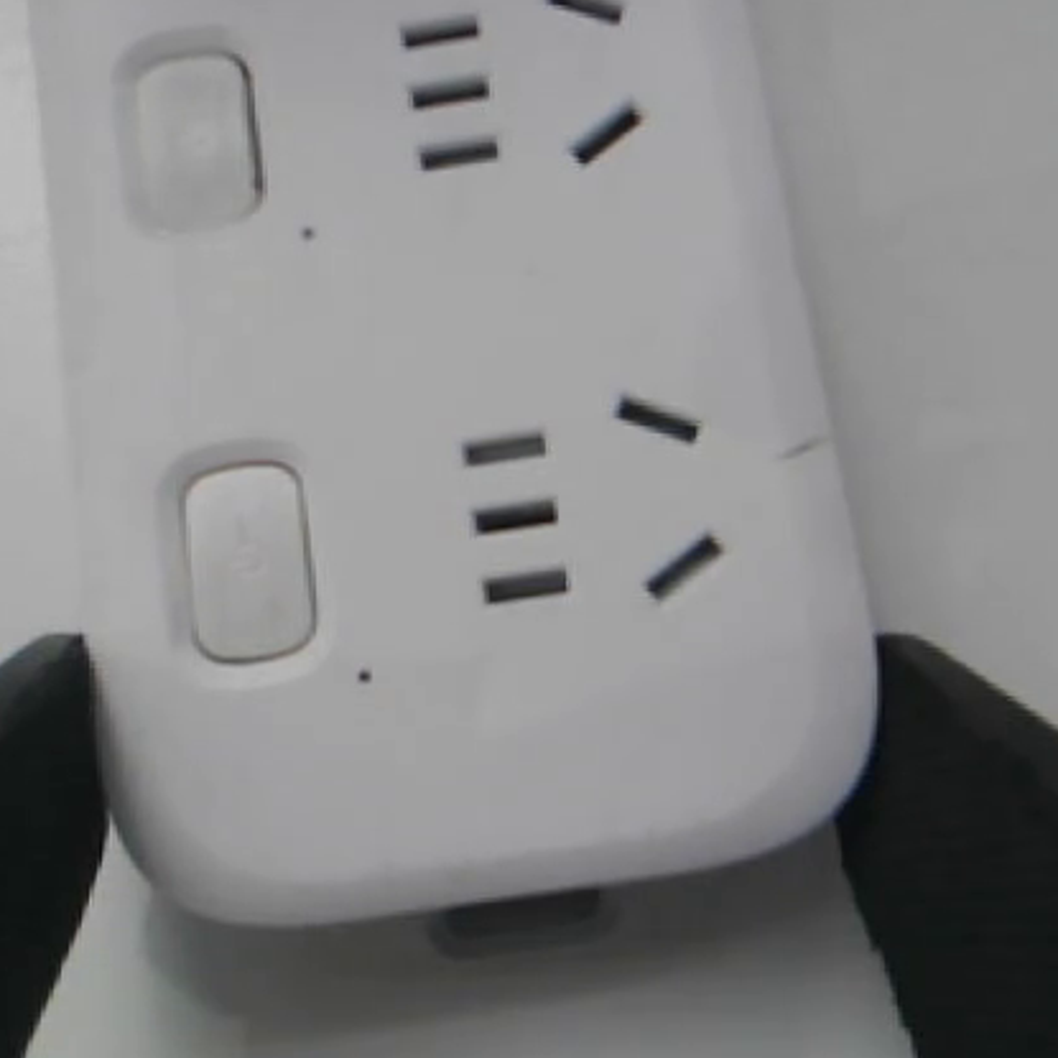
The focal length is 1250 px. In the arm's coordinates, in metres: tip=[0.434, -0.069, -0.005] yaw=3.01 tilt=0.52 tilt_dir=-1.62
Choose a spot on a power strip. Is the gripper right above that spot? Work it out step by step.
Power strip: pixel (452, 727)
Where the gripper would land: (489, 777)
Offset right in the picture ≈ -0.003 m
Offset up in the picture ≈ 0.006 m
Picture right, in the arm's axes = (cos(yaw), sin(yaw)) = (cos(3.01), sin(3.01)) = (-0.991, 0.131)
Picture up, in the arm's axes = (-sin(yaw), cos(yaw)) = (-0.131, -0.991)
Move = offset right * picture right + offset up * picture up = -0.003 * (-0.991, 0.131) + 0.006 * (-0.131, -0.991) = (0.002, -0.006) m
Goal = tip + move = (0.434, -0.069) + (0.002, -0.006) = (0.436, -0.075) m
Distance to move = sqrt(0.002^2 + (-0.006)^2) = 0.006 m
Lined up (within 0.02 m)? 0.006 < 0.02, so yes
